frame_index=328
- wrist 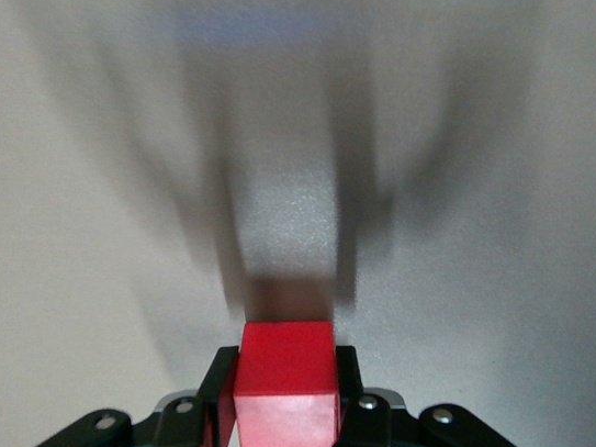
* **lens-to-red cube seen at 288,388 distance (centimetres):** 14.3
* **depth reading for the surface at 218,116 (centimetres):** 13.1
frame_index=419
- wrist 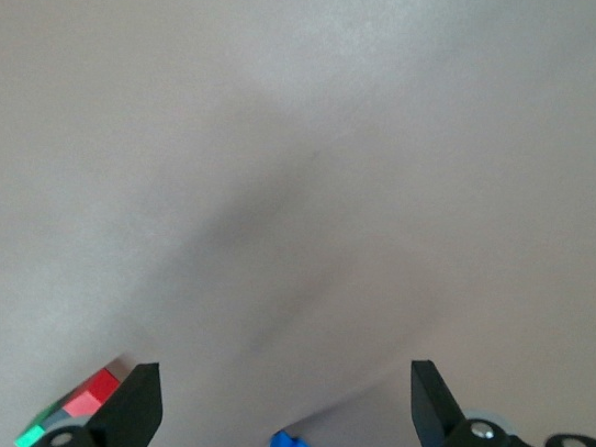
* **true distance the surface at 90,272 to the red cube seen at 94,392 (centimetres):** 11.9
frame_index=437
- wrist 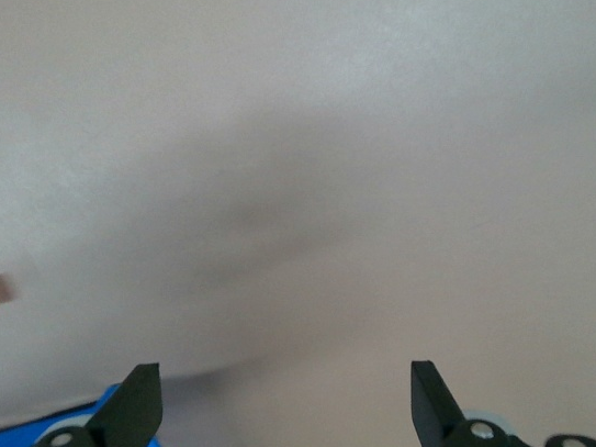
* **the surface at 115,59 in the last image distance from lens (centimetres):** 43.1
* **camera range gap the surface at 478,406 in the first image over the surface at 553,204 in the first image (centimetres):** 5.9
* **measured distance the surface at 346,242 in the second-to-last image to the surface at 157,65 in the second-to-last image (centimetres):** 23.0
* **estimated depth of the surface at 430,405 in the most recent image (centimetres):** 11.9
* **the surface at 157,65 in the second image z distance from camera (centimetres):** 36.2
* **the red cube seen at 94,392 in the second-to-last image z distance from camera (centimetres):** 42.7
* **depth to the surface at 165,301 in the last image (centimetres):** 50.9
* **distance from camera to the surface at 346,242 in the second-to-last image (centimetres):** 40.6
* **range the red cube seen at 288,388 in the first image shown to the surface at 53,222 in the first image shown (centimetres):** 10.1
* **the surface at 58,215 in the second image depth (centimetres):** 40.6
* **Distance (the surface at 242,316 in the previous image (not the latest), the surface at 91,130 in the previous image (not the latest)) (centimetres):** 22.4
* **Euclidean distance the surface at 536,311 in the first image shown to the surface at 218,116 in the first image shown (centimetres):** 14.4
